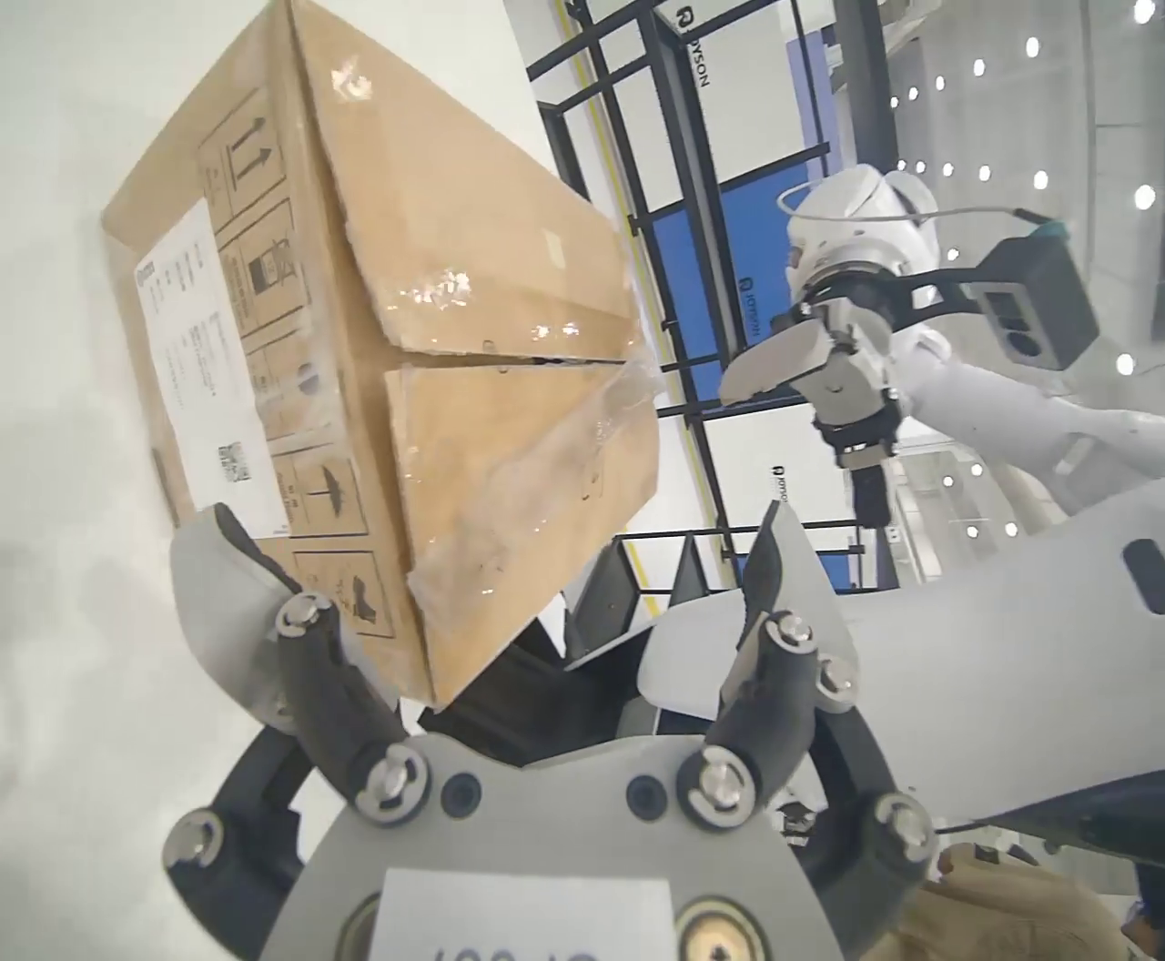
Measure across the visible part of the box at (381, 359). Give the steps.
Physical size ≈ 30.0 cm
Edges: (133, 170), (611, 535)
Size in pixels = √((611 − 133)² + (535 − 170)²) = 601 px
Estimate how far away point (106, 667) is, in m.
0.18
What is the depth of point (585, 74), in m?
2.35
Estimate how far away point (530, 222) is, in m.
0.23
